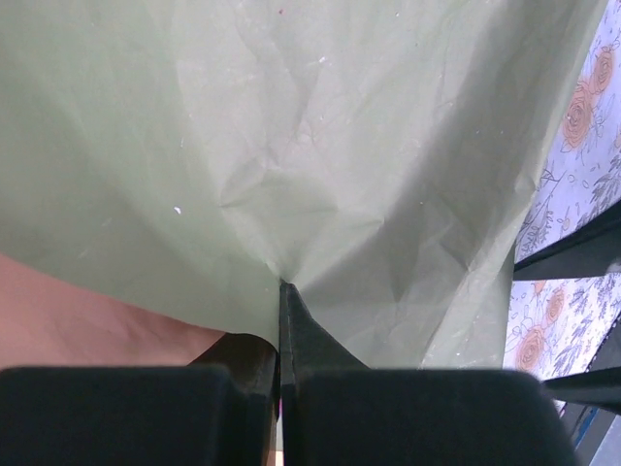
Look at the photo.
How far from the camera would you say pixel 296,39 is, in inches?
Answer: 5.9in
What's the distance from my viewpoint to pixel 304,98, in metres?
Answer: 0.159m
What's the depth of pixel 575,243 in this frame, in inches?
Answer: 9.5in
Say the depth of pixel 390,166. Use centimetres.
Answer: 19.0cm
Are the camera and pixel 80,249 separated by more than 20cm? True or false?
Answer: False
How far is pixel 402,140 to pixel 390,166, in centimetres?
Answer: 1.3cm
